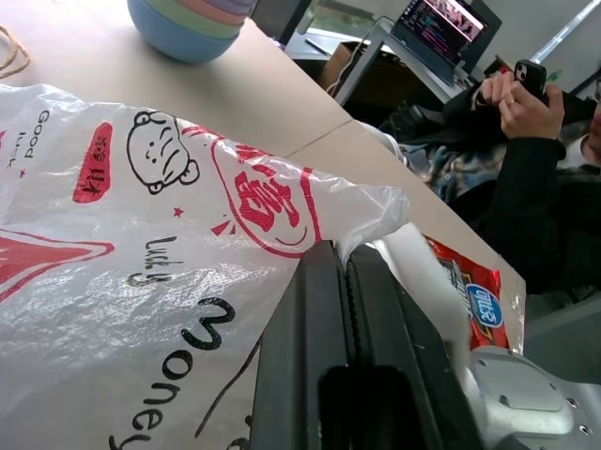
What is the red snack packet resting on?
The red snack packet is resting on the light-coloured table.
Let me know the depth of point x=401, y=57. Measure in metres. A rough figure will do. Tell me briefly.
Its depth is about 1.25 m.
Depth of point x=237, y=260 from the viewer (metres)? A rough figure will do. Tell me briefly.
Approximately 0.12 m.
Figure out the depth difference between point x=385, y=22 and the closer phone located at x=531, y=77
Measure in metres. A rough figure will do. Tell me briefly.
I'd say 0.68 m.
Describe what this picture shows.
A black gripper holds the edge of a white plastic bag with red and black printing over a light table, with stacked pastel bowls, a red packet, a laptop and a person holding a phone nearby.
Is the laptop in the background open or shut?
The laptop is open with its screen lit.
